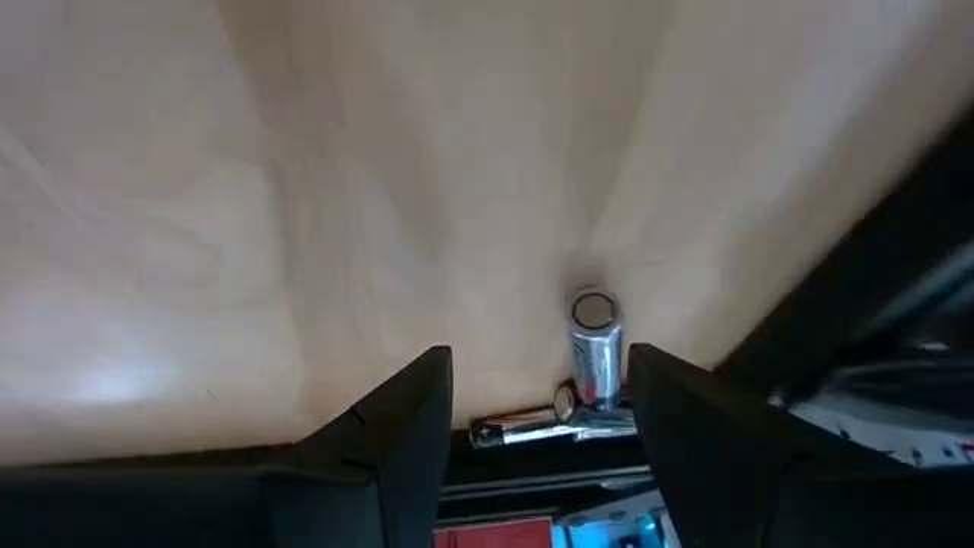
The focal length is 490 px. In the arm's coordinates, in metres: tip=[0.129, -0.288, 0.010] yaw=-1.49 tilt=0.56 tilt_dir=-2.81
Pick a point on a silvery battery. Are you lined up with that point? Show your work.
Silvery battery: pixel (594, 349)
Going straight down, the gripper lands at: (526, 306)
Gap right in the image ≈ 0.015 m
Gap up in the image ≈ -0.008 m
Image right, in the arm's axes = (cos(yaw), sin(yaw)) = (cos(-1.49), sin(-1.49)) = (0.081, -0.997)
Image up, in the arm's axes = (-sin(yaw), cos(yaw)) = (0.997, 0.081)
Move = gap right × image right + gap up × image up = 0.015 × (0.081, -0.997) + (-0.008) × (0.997, 0.081) = (-0.007, -0.016) m
Goal = tip + move = (0.129, -0.288) + (-0.007, -0.016) = (0.122, -0.304) m
Distance to move = √((-0.007)² + (-0.016)²) = 0.017 m
Lined up (within 0.02 m)? 0.017 < 0.02, so yes
